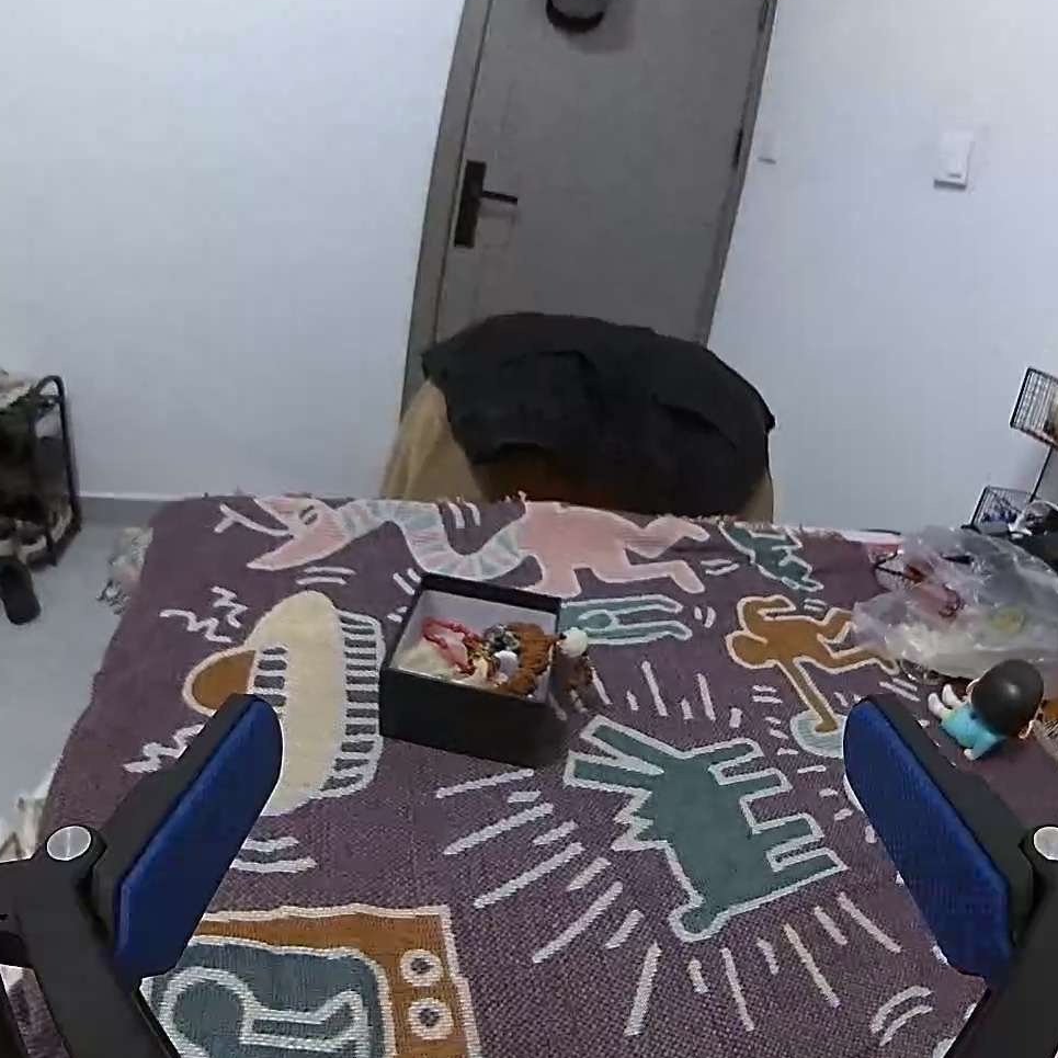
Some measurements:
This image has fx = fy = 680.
max dimension of the black garment at (640, 413) - 49.0 cm.
the black garment at (640, 413)/the patterned cloth at (664, 947) closer to camera - The patterned cloth.
depth of the black box - 39.6 cm.
point-to-point distance the black box at (421, 709)–the patterned cloth at (664, 947) - 20.3 cm.
